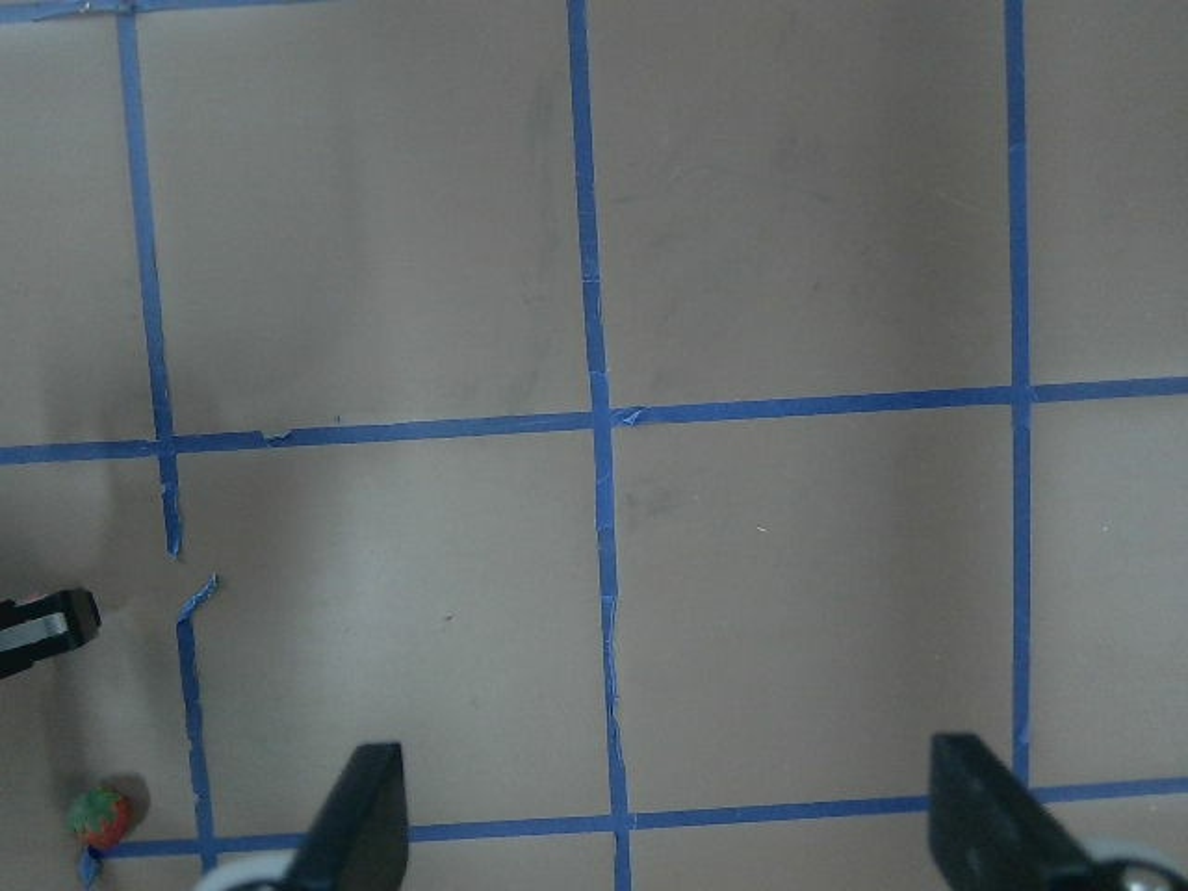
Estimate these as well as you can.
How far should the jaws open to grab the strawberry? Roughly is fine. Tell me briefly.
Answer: Approximately 34 millimeters.
